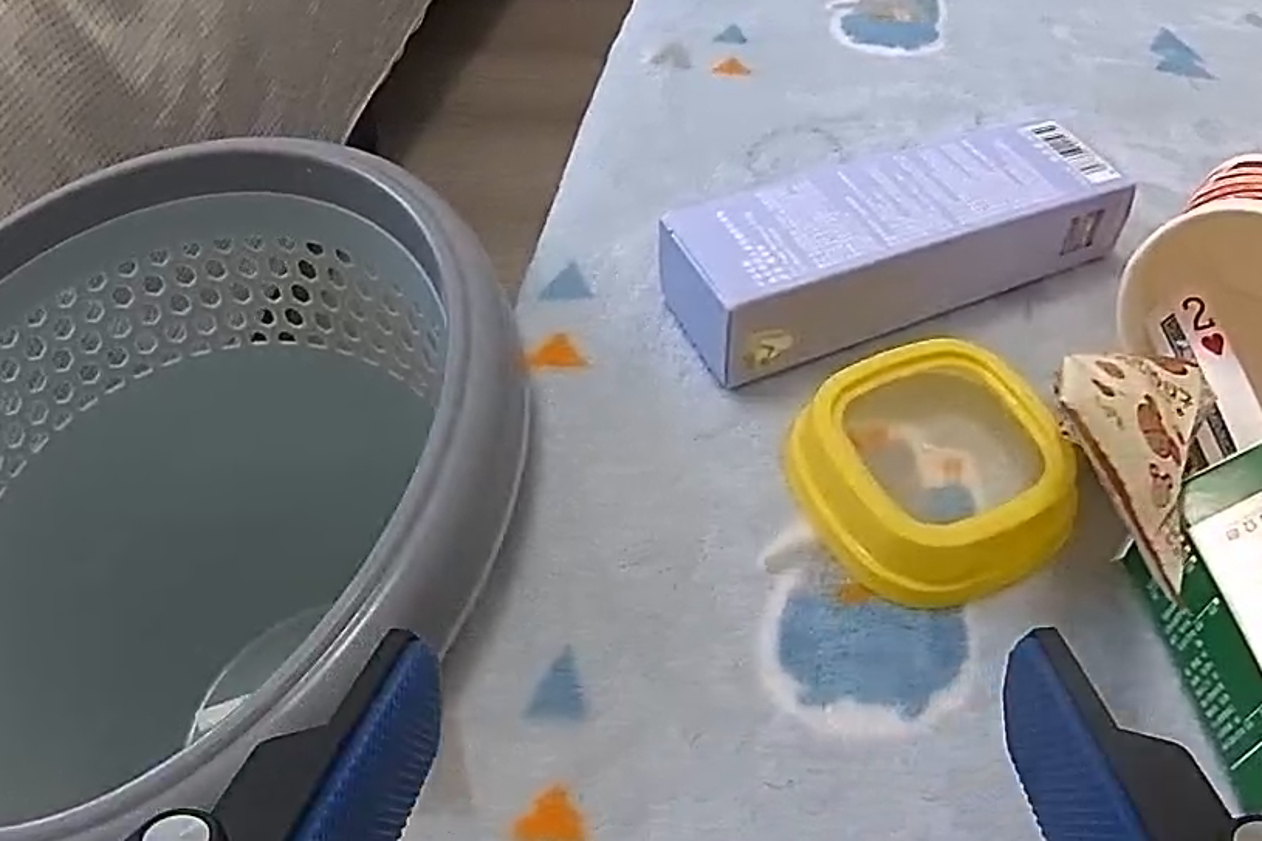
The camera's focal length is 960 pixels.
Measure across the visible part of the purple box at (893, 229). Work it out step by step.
Actual span ≈ 5.2 cm
Edge pixels: (869, 156), (924, 318)
Span in pixels = √((924 - 869)² + (318 - 156)²) = 171 px
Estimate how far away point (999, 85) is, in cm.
37.5
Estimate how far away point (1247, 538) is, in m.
0.19
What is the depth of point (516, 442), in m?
0.23
